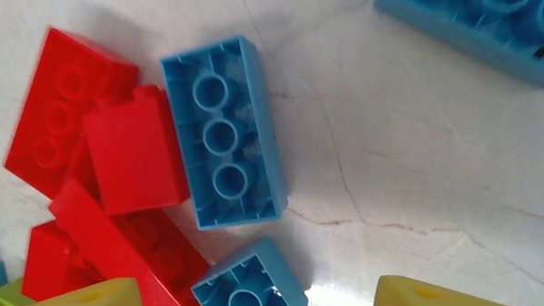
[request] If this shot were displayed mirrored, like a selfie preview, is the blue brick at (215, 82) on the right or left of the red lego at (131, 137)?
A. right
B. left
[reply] B
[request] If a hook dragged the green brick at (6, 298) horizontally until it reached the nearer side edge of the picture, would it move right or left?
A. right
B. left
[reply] B
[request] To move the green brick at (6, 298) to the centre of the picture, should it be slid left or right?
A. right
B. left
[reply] A
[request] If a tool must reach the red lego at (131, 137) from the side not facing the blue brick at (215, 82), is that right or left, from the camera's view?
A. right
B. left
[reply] B
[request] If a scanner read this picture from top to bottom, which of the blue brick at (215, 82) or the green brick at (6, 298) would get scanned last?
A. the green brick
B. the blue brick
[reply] A
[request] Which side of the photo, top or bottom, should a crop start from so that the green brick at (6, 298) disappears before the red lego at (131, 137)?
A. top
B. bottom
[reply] B
